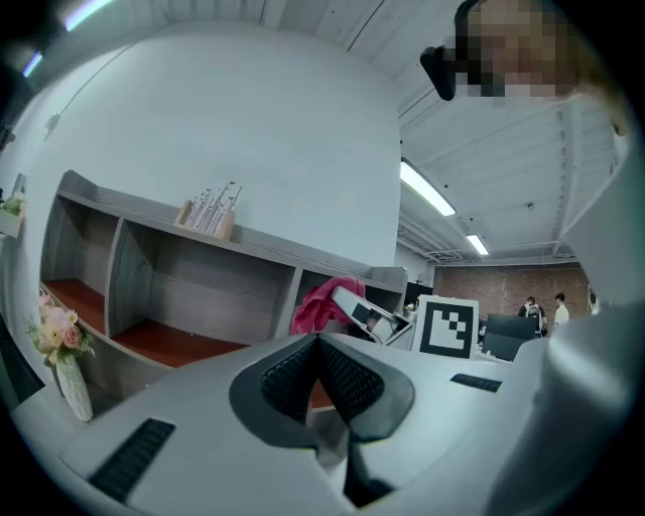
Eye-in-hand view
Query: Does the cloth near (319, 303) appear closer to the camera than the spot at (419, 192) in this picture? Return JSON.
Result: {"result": true}
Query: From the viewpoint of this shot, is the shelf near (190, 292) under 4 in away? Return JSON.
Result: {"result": false}
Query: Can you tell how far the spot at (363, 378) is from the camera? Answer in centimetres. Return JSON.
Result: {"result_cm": 6.2}
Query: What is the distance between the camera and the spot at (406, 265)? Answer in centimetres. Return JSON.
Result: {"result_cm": 405.2}
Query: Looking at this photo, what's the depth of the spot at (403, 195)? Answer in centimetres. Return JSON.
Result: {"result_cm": 222.7}
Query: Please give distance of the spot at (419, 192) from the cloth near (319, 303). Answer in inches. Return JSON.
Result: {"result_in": 74.8}
